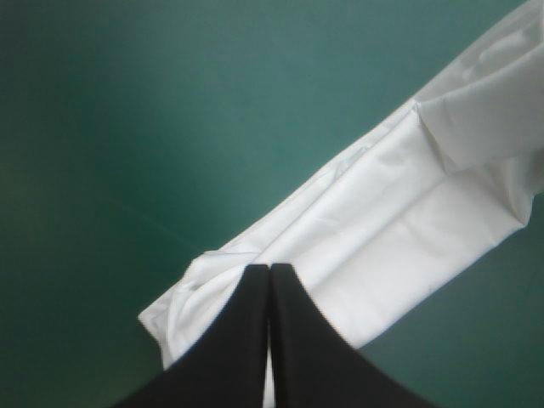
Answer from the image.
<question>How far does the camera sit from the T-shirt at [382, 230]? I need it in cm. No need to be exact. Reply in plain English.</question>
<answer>From the viewpoint of this photo, the T-shirt at [382, 230] is 34 centimeters away.</answer>
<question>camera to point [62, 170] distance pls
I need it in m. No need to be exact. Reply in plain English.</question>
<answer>The distance from the camera to point [62, 170] is 0.37 meters.</answer>
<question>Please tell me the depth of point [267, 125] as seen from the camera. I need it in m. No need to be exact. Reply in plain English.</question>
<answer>Point [267, 125] is at a depth of 0.37 meters.</answer>
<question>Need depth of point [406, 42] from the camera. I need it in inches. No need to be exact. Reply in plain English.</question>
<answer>The distance between the lens and point [406, 42] is 15 inches.</answer>
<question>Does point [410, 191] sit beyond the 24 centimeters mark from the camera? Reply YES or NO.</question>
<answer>YES</answer>
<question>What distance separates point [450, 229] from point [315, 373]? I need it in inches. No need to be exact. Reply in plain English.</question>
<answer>Measured in 3D, the distance from point [450, 229] to point [315, 373] is 12 inches.</answer>
